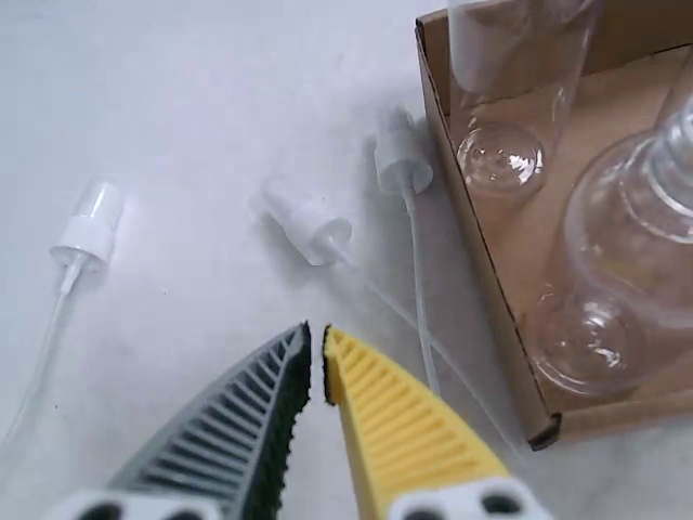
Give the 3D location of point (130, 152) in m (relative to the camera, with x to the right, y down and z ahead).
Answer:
(-0.116, -0.059, 0.263)

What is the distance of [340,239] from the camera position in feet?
0.673

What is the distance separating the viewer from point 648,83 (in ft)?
0.698

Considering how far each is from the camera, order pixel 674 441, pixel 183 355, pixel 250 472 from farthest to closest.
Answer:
pixel 183 355 → pixel 674 441 → pixel 250 472

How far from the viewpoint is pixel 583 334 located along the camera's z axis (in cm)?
17.0

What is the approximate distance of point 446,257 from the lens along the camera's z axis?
19.6 cm

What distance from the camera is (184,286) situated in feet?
0.711

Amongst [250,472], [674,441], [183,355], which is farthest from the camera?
[183,355]

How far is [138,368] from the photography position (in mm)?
203

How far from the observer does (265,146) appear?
24.4 centimetres

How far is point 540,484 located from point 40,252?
24.2 cm

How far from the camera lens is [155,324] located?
0.211 meters

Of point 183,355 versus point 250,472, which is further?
point 183,355

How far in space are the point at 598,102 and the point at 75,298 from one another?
0.250 meters

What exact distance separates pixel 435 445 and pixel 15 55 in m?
0.381

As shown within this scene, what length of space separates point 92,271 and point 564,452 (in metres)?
0.210

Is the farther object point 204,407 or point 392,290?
point 392,290

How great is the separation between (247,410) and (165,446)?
0.016m

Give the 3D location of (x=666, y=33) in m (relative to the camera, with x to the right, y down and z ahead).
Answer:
(0.137, -0.099, 0.210)

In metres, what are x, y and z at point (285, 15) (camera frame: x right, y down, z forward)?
(-0.037, -0.145, 0.288)

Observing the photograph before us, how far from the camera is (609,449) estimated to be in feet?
0.510

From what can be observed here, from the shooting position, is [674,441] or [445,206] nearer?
[674,441]

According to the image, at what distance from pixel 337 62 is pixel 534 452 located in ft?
0.680
